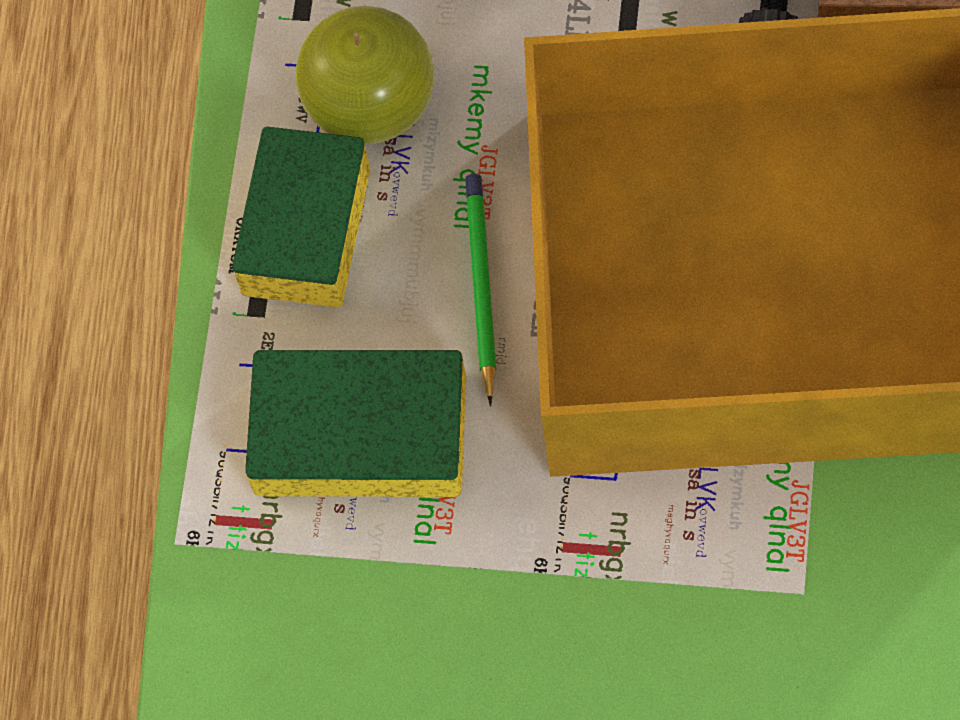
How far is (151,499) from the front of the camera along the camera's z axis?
8.559 feet

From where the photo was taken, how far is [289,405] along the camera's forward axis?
1.77 meters

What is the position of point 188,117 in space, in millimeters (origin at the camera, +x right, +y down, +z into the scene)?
(-246, -204, 2747)

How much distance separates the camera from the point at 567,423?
5.606ft

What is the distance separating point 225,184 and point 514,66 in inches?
7.09

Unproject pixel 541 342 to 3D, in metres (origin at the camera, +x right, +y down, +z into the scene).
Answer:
(0.032, -0.009, 1.715)

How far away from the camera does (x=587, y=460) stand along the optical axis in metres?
1.76

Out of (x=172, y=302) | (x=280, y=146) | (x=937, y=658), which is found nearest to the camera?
(x=937, y=658)

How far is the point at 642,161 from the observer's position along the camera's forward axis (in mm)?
1846

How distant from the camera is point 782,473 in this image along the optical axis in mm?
1767

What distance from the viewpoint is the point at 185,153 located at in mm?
2733

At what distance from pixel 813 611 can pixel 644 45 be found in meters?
0.32

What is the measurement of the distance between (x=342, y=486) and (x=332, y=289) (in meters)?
0.11

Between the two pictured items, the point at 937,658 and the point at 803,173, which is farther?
the point at 803,173

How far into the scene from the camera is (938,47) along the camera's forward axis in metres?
1.81

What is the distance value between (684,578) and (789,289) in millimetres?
179
